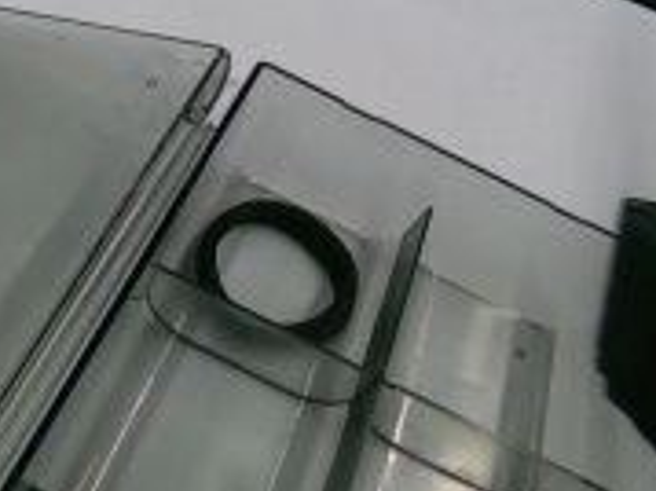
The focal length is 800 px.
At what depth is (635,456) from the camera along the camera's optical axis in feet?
0.794

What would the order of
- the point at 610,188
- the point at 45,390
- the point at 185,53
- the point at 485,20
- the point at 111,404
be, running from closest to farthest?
the point at 45,390 < the point at 111,404 < the point at 185,53 < the point at 610,188 < the point at 485,20

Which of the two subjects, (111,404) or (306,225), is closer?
(111,404)

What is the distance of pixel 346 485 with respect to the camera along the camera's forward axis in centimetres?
20.2

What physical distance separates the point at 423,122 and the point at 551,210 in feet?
0.267

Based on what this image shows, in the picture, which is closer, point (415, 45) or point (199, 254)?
point (199, 254)

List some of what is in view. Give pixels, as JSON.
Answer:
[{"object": "ring", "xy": [280, 265]}]

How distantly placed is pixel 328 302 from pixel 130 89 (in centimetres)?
8.2

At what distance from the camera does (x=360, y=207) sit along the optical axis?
0.240 meters

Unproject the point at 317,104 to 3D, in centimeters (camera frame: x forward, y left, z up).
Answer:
(21.4, 0.3, 3.8)

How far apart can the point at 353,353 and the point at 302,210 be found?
1.76 inches

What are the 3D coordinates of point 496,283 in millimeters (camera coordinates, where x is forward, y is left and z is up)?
(250, -50, -11)

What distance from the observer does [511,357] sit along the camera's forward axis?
244 mm

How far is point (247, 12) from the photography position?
290 millimetres

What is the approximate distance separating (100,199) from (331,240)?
0.224 feet

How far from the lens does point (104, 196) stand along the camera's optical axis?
22.2 cm

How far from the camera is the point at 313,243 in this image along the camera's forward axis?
238 mm

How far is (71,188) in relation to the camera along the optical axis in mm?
219
